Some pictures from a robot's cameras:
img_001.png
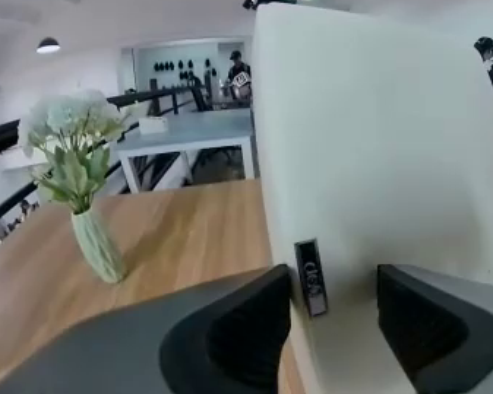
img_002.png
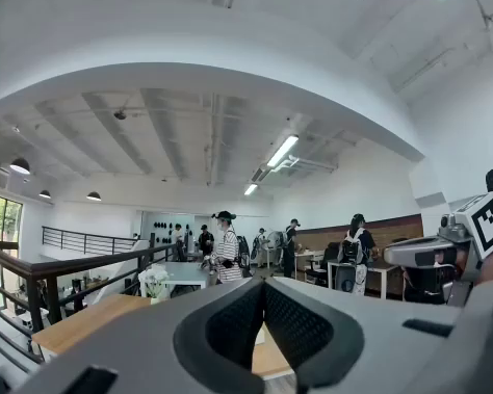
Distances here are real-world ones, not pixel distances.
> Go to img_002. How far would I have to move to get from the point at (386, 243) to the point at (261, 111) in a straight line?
3373 millimeters
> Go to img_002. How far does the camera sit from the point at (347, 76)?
1104 millimeters
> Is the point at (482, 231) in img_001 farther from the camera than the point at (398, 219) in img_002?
no
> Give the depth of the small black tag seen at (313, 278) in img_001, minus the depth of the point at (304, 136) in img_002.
-2614 millimeters
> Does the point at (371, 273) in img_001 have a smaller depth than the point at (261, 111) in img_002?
yes
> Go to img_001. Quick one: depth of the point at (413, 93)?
93 millimeters
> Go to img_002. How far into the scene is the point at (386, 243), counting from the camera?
2133 millimeters
